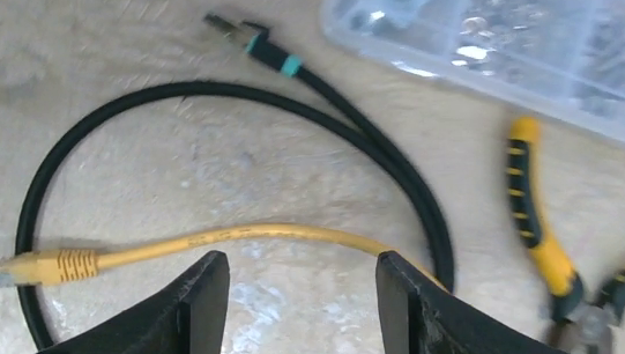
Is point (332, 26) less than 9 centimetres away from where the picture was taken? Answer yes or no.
no
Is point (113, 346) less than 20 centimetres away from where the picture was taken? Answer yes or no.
yes
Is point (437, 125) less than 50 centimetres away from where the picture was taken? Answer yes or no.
yes
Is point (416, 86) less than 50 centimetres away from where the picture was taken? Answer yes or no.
yes
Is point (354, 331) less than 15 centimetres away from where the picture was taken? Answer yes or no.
no
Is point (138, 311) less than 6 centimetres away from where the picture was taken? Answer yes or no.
no
